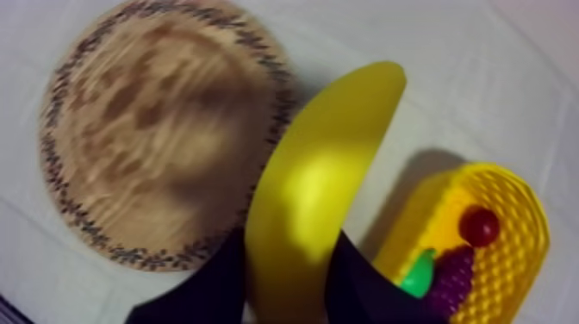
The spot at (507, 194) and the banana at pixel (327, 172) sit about 309 millimetres from each other.
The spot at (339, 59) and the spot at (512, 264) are 312 millimetres apart.
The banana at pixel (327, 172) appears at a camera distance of 96 millimetres.
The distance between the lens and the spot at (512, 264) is 322 millimetres.
